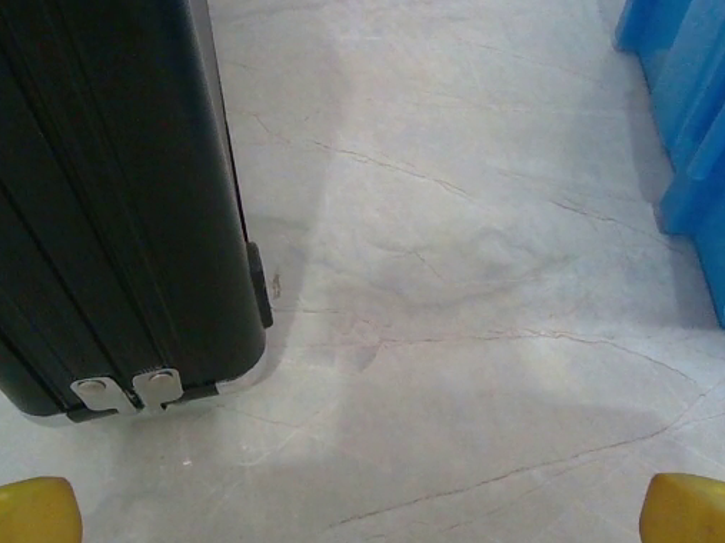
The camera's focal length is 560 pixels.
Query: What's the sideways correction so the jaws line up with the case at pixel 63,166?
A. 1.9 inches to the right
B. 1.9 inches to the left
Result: B.
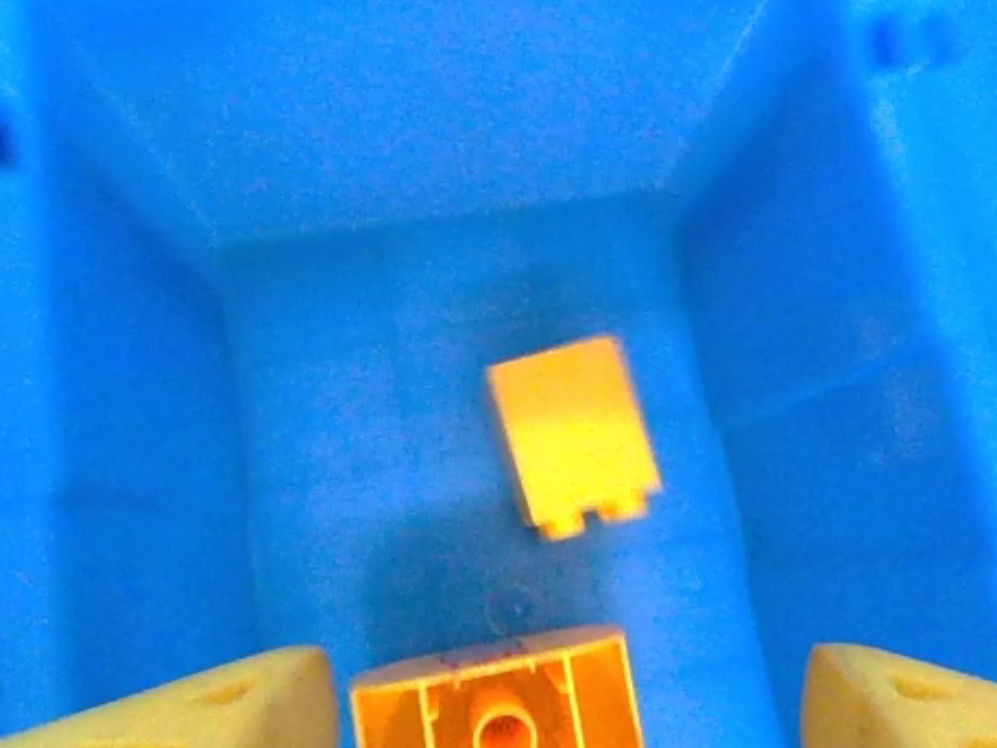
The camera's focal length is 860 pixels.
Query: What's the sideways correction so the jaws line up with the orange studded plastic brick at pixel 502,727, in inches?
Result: 0.5 inches to the left
